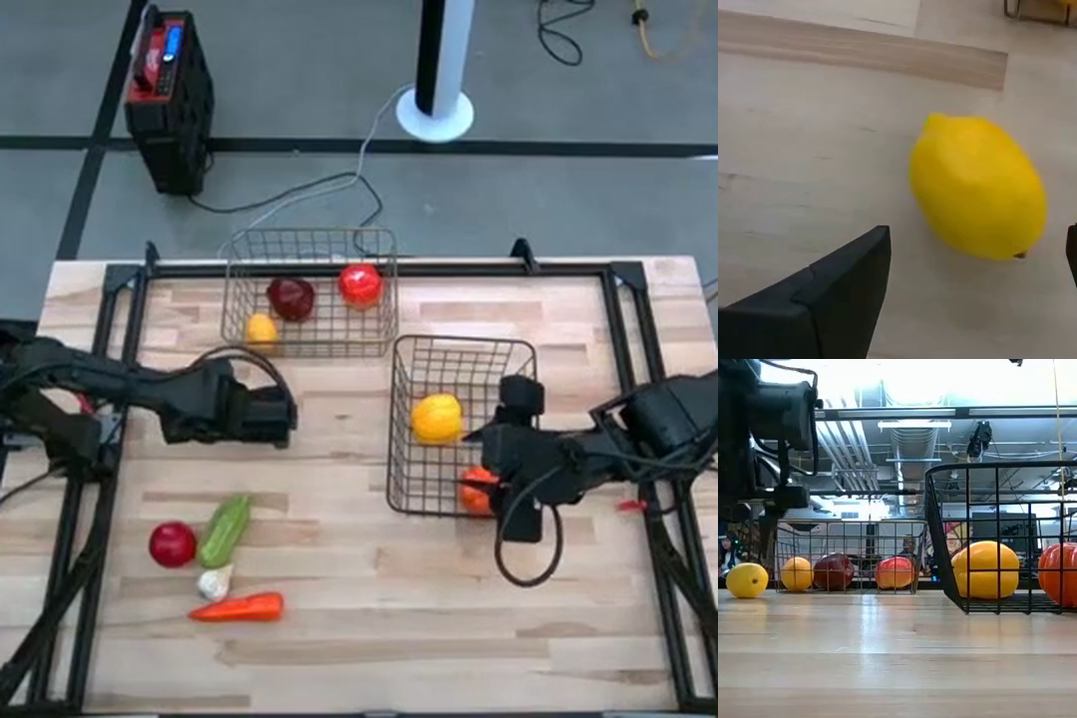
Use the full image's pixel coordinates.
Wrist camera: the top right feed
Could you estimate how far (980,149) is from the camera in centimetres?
12.2

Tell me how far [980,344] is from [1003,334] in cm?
1.2

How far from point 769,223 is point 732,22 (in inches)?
4.37

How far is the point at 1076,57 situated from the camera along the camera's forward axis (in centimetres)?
16.2

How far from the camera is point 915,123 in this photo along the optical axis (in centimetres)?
17.0

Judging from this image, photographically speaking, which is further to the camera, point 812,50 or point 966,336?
point 812,50

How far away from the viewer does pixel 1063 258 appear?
5.94 inches

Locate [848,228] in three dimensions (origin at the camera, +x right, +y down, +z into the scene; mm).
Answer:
(-24, 25, 169)

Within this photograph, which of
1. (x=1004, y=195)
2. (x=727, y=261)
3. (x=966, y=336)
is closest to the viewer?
(x=1004, y=195)

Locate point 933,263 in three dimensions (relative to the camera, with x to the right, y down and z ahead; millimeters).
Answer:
(18, 42, 160)

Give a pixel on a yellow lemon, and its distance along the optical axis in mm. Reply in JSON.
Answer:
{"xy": [976, 187], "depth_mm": 118}

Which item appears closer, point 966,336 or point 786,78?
point 966,336

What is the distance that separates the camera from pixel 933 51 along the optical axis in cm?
17.3

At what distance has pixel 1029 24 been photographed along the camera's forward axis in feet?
0.550

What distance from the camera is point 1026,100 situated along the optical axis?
163 millimetres

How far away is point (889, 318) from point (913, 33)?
14.9 centimetres

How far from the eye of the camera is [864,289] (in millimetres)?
84

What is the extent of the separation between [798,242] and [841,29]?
11.5 centimetres
